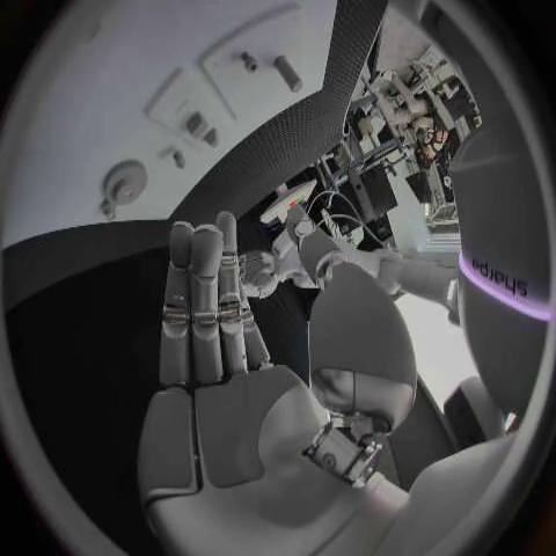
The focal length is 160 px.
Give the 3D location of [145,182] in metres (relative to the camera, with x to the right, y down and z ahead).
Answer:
(-0.175, -0.104, 0.154)

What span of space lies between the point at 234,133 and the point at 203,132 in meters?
0.087

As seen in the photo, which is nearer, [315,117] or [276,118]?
[276,118]

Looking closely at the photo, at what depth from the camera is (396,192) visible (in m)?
2.263

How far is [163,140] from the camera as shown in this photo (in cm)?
13.4

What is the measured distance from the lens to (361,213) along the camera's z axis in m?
1.054

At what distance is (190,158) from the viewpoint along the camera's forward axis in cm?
19.5

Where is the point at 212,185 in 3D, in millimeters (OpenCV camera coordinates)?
(-141, -168, 319)

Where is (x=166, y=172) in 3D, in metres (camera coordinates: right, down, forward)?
(-0.163, -0.128, 0.181)

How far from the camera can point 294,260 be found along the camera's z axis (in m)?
0.331

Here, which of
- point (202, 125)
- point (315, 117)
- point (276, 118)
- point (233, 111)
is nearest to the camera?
point (202, 125)

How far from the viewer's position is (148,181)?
0.167m

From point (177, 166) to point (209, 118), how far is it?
0.064m

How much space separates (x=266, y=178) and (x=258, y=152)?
18.0 centimetres

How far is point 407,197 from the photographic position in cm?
218.6

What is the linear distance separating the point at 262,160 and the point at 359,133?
1.058 meters

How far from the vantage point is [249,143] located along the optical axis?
0.259m

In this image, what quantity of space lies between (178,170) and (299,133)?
0.287 meters

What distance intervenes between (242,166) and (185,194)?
13.9 centimetres

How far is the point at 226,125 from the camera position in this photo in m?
0.183

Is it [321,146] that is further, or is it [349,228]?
[349,228]

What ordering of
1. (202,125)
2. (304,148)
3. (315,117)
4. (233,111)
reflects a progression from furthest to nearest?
(304,148) > (315,117) > (233,111) > (202,125)

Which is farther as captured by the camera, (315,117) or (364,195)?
(364,195)
